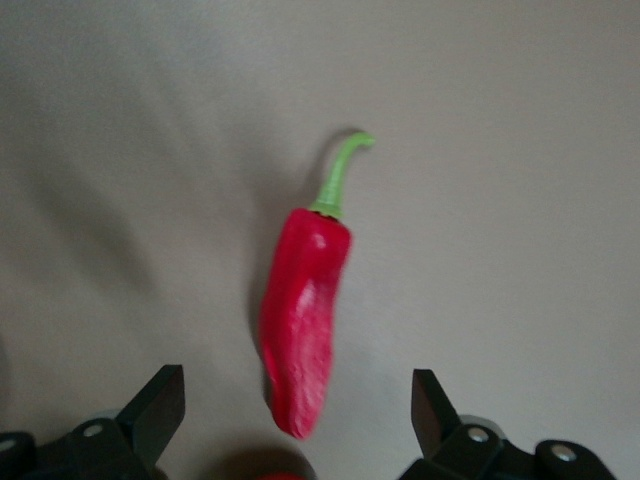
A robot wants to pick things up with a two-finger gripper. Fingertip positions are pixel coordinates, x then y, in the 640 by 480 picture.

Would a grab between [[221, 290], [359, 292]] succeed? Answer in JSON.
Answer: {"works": true}

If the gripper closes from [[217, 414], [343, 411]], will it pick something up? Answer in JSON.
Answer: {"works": false, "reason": "off_balance"}

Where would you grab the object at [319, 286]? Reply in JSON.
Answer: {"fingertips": [[245, 273], [345, 287]]}

